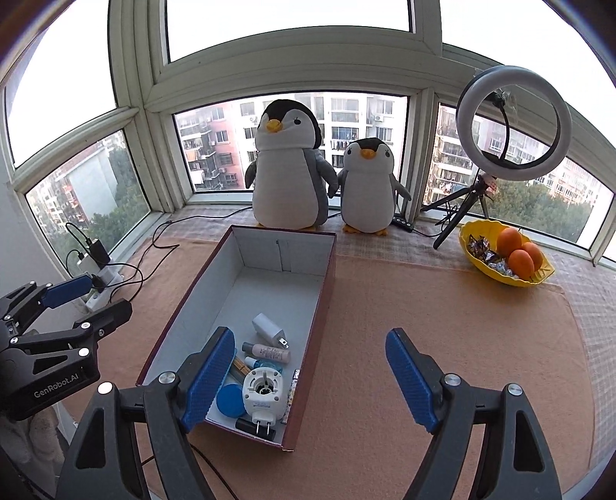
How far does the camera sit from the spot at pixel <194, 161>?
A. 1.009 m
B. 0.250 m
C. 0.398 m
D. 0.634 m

D.

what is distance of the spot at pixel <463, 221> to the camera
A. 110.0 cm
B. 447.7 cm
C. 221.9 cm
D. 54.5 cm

D.

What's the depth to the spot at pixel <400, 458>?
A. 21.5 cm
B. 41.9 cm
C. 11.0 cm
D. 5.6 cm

A.

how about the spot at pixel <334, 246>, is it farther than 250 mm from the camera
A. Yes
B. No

A.

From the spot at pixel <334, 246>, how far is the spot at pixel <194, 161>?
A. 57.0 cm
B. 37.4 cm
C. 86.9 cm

A.

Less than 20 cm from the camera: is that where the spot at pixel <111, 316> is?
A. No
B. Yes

B.

